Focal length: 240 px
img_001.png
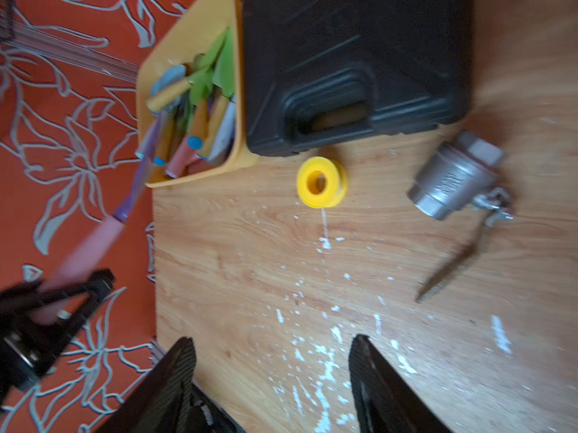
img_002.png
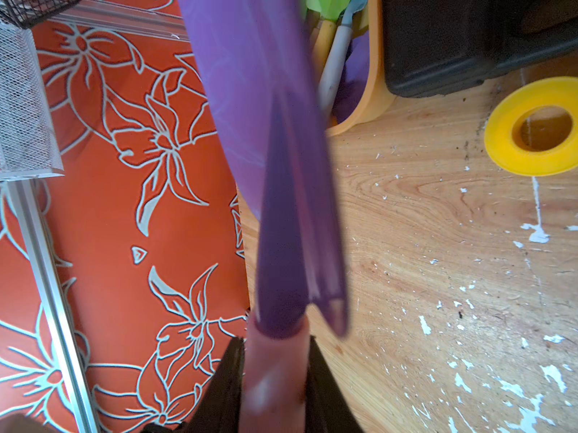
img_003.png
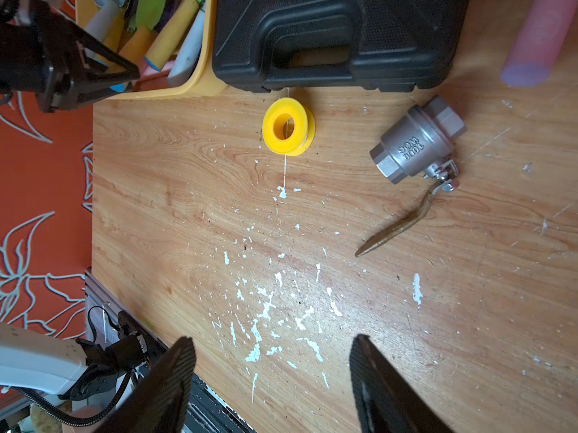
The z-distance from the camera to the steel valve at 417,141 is 19.7 cm.
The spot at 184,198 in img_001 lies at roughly 55.6 cm from the camera.
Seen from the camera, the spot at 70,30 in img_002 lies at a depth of 45.1 cm.
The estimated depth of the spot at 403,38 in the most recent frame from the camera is 17.6 cm.
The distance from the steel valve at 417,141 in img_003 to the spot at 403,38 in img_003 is 6.9 cm.
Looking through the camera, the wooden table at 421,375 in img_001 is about 26.0 cm away.
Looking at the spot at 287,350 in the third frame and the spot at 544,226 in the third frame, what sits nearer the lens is the spot at 544,226 in the third frame.
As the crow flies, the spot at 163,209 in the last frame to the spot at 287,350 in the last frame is 31.9 cm.
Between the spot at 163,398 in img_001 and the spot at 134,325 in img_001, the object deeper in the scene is the spot at 134,325 in img_001.
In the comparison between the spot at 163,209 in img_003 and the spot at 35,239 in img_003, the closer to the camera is the spot at 163,209 in img_003.
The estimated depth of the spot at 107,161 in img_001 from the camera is 62.1 cm.
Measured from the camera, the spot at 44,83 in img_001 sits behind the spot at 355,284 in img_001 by 22.1 cm.
